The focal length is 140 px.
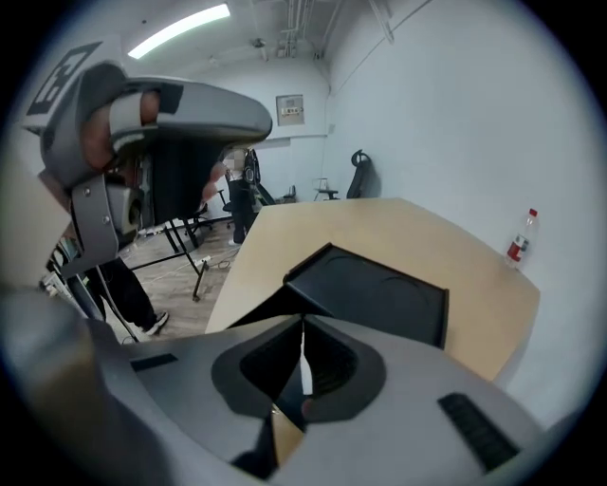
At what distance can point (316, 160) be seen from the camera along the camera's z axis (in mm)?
2501

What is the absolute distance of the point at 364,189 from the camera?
1.521 metres

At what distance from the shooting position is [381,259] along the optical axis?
390mm

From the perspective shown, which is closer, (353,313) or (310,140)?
(353,313)

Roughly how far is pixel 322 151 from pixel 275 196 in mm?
1295

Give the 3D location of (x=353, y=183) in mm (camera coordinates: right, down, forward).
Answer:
(543, -686, 1503)

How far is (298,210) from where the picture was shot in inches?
31.57

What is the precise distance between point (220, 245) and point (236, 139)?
235.9cm

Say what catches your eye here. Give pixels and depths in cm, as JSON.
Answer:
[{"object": "box", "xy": [371, 292], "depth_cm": 21.7}]

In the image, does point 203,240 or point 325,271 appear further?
point 203,240

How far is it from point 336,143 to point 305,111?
32.75 inches

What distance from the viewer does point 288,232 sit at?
581mm

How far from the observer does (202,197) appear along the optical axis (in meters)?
0.114

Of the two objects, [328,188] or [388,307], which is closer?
[388,307]

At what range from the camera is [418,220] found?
0.598 meters

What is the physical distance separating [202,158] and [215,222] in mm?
3432

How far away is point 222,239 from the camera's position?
87.75 inches

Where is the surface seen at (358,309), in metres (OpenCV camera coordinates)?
(0.078, 0.098, 0.195)
